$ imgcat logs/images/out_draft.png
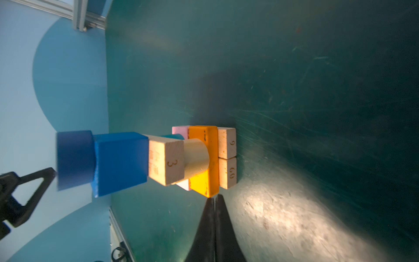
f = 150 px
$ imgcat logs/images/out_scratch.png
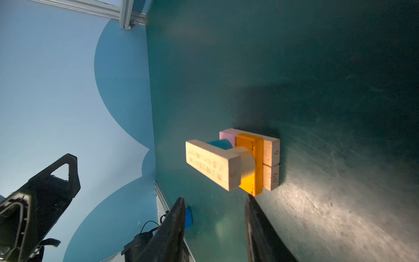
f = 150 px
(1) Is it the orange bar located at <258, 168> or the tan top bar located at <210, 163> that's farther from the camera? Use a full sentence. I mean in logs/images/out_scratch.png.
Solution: Of the orange bar located at <258, 168> and the tan top bar located at <210, 163>, the one farther from the camera is the orange bar.
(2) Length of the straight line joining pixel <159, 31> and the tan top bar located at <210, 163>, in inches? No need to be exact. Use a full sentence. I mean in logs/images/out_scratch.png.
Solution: A straight line from pixel <159, 31> to the tan top bar located at <210, 163> would be 19 inches long.
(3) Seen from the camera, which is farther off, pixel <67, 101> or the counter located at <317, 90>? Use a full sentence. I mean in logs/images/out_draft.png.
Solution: As for pixel <67, 101> and the counter located at <317, 90>, the farther away is pixel <67, 101>.
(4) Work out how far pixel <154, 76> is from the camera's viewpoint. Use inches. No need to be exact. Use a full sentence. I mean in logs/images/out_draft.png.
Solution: The camera sees pixel <154, 76> at a depth of 10 inches.
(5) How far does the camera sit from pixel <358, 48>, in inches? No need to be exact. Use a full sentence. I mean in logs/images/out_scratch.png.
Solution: Pixel <358, 48> lies at roughly 4 inches from the camera.
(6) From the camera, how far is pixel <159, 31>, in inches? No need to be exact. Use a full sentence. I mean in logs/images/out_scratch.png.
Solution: Seen from the camera, pixel <159, 31> lies at a depth of 18 inches.
